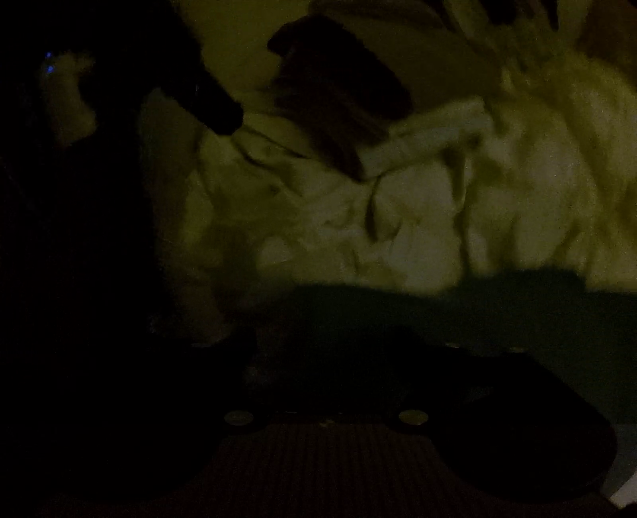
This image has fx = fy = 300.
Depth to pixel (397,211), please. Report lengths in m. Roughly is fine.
Roughly 0.26 m.
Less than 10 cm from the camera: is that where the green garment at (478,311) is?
No.
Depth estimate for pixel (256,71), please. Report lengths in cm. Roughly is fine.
Roughly 30 cm.
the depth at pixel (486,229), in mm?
Roughly 256 mm.
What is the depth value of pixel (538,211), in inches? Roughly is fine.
Roughly 10 in.
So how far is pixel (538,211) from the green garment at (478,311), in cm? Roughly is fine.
Roughly 14 cm.
